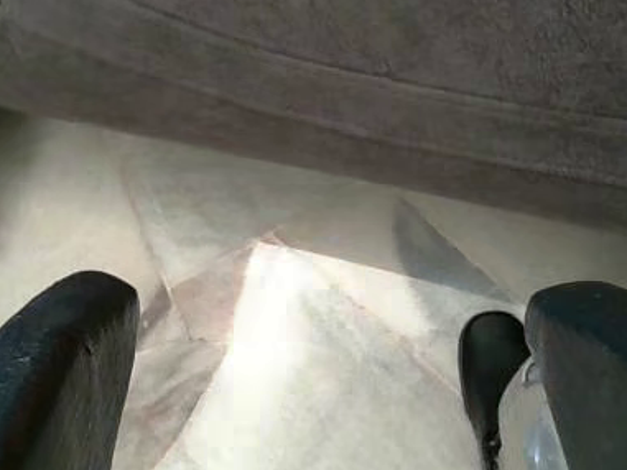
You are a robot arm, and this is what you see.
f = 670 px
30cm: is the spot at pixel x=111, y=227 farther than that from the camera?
yep
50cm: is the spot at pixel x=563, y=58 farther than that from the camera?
nope
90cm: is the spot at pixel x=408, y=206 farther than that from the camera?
nope
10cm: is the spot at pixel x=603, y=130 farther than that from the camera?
yep
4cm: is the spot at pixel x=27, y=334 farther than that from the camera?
yep
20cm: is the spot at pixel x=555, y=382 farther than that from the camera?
nope
